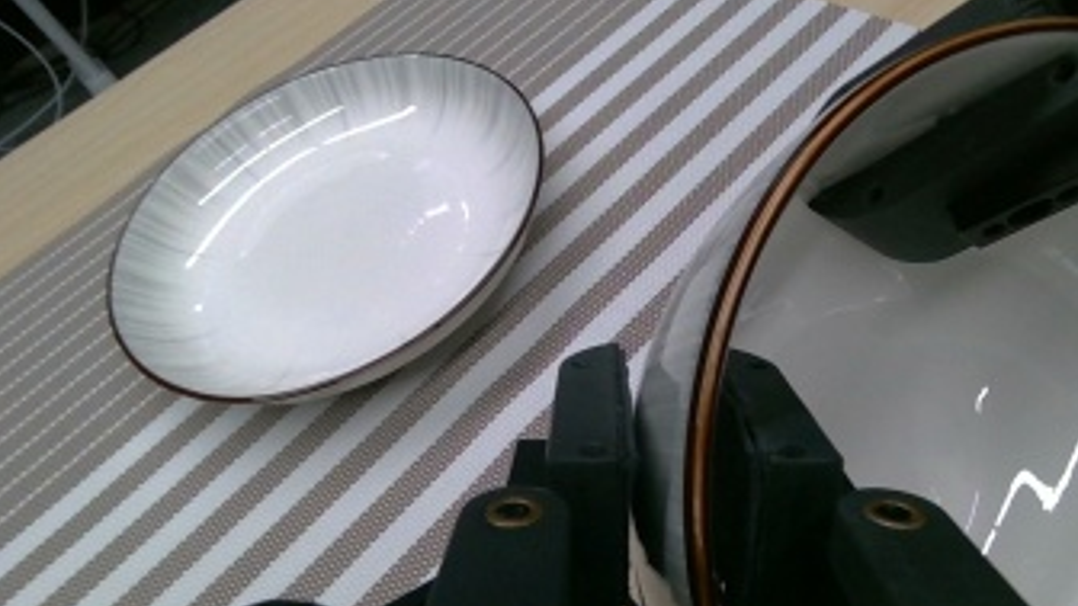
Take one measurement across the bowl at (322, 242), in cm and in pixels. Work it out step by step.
Physical span: about 17.7 cm
Edges: (128, 357), (528, 107)
Apparent span = sqrt((528 - 128)^2 + (357 - 107)^2) = 472 px
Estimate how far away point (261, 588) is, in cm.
22.6
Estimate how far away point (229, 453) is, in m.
0.256
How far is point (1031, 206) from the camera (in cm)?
9.2
